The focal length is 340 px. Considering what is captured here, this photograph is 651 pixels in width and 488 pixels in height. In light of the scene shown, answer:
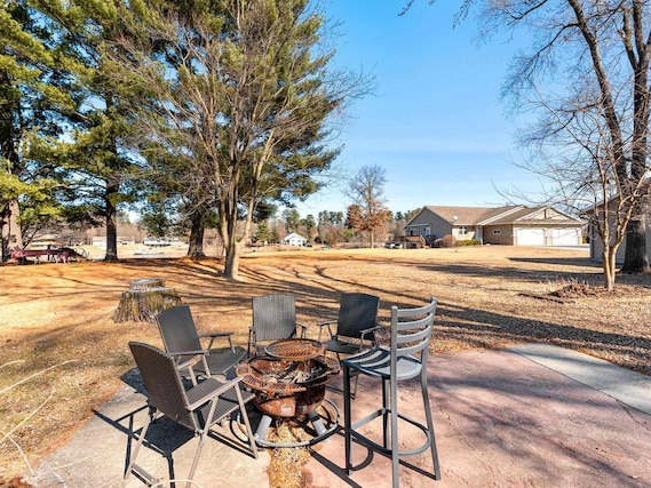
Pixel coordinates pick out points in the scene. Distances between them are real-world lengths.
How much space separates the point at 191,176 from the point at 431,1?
7974mm

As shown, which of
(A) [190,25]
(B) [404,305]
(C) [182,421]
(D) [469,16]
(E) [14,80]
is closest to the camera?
(C) [182,421]

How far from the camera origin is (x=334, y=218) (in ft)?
241

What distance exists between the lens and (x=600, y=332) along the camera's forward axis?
5147 mm

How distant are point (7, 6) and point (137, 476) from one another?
1896 centimetres

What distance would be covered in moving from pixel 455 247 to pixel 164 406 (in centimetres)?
3294

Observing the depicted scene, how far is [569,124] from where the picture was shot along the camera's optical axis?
24.8 feet

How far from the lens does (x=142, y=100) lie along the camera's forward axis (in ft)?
38.8

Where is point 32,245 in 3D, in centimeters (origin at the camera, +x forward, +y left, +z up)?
(2437, 2155, -9)

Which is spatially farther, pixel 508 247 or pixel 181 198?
pixel 508 247

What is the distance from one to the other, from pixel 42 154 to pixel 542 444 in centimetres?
1723

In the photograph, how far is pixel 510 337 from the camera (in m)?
5.02

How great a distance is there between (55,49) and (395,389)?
18.5m

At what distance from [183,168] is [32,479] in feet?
38.3

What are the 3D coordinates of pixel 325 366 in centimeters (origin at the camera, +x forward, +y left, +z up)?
(296, 0, -108)

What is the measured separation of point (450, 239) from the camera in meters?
33.0

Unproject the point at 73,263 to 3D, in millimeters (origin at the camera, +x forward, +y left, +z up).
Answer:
(15329, 11632, -900)

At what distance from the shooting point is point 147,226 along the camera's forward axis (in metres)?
16.8

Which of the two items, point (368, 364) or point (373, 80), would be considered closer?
point (368, 364)

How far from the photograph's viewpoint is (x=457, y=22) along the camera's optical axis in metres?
8.68

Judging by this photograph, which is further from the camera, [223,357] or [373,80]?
[373,80]

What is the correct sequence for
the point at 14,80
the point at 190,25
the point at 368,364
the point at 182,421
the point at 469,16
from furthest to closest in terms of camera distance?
the point at 14,80 → the point at 190,25 → the point at 469,16 → the point at 368,364 → the point at 182,421

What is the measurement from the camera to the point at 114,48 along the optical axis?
1060cm
